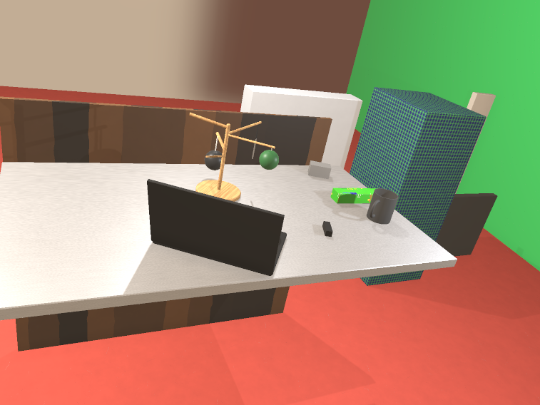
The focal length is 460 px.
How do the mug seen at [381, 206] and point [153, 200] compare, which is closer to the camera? point [153, 200]
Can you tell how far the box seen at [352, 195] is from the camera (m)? 1.56
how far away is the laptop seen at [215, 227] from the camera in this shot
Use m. 1.04
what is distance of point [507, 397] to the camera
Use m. 2.18
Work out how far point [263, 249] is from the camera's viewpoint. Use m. 1.05
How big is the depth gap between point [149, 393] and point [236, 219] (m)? 0.81
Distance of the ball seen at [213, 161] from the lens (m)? 1.49
